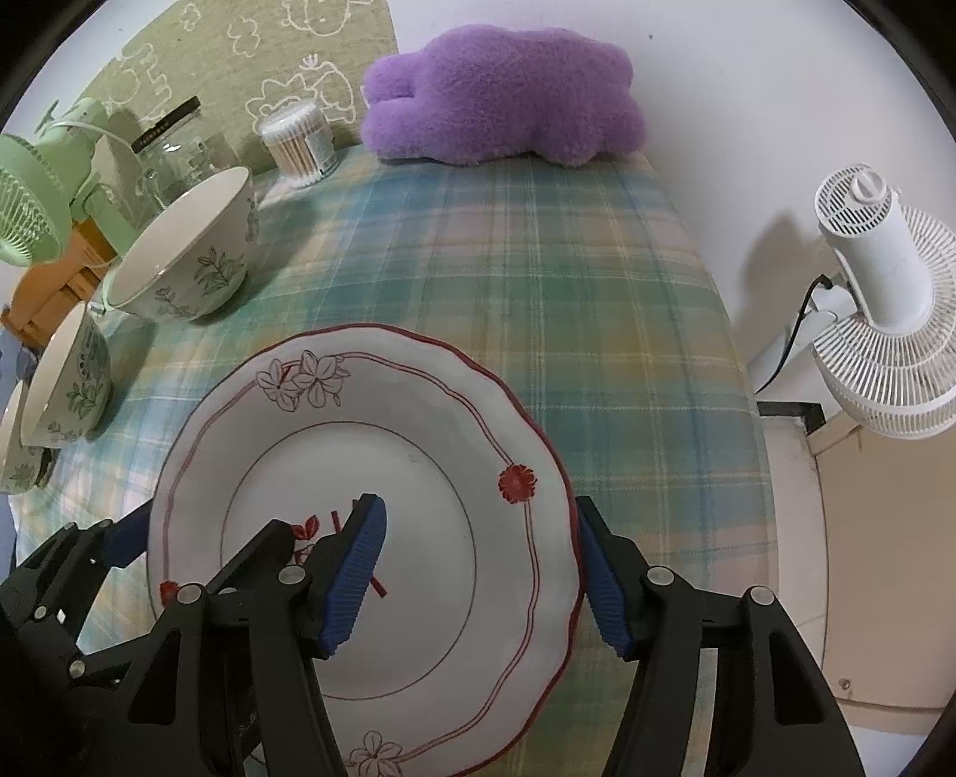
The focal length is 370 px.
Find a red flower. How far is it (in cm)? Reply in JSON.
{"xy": [515, 484], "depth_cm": 11.0}
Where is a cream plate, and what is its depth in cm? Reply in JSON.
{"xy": [459, 643], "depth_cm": 10.8}
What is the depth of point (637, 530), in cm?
12.4
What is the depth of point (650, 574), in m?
0.074
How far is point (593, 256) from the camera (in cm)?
18.4
